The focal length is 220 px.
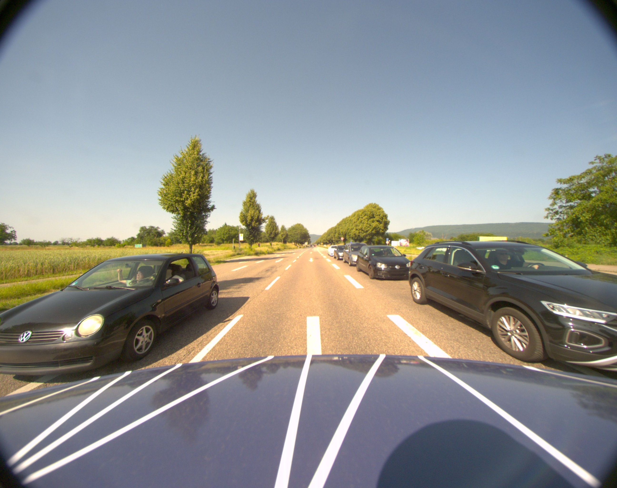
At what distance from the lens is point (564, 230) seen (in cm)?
2276

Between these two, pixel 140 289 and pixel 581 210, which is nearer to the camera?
pixel 140 289

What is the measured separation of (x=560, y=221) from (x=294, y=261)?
1225 inches

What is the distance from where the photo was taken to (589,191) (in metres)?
24.5

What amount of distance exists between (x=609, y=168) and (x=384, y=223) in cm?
5599

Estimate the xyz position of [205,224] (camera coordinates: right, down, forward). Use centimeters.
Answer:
(-959, -200, 1993)

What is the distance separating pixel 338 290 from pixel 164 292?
545 cm

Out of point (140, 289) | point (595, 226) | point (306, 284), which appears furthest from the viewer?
point (595, 226)

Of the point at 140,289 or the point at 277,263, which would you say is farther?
the point at 277,263

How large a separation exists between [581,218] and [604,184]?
3500mm

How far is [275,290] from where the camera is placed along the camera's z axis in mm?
8027

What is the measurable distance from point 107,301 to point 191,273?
153 cm

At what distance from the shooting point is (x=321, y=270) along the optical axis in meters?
13.5

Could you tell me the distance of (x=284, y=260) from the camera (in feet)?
75.3

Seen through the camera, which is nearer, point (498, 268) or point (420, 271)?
point (498, 268)

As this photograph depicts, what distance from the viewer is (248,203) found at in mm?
37945

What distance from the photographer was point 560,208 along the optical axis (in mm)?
24871

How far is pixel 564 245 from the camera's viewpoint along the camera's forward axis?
2194 cm

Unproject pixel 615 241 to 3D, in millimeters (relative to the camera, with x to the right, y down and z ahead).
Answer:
(26878, -385, 19025)

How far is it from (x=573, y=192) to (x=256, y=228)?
138 ft

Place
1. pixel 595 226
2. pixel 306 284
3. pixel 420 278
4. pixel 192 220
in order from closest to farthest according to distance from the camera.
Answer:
pixel 420 278, pixel 306 284, pixel 192 220, pixel 595 226

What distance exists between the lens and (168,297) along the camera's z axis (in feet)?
11.8

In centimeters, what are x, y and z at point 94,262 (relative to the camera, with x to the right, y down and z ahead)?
(-1614, 122, 1623)
